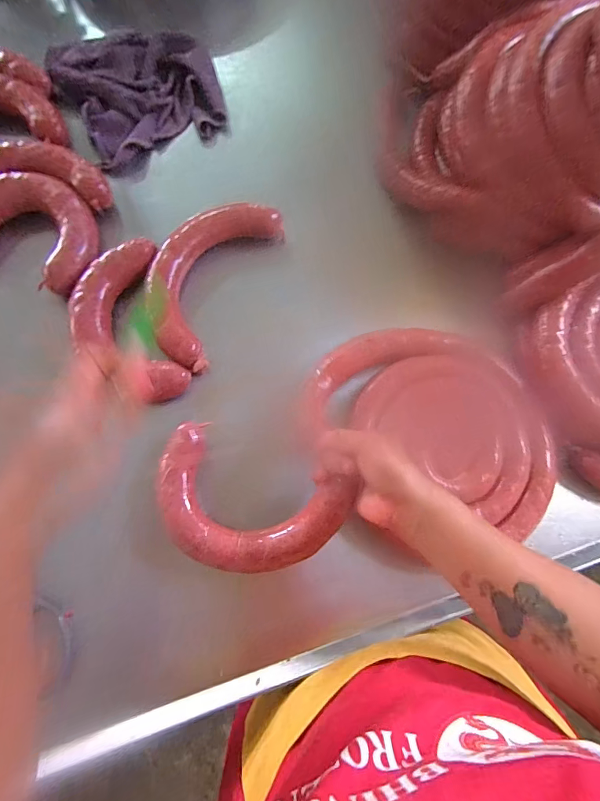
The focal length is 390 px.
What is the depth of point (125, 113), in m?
0.539
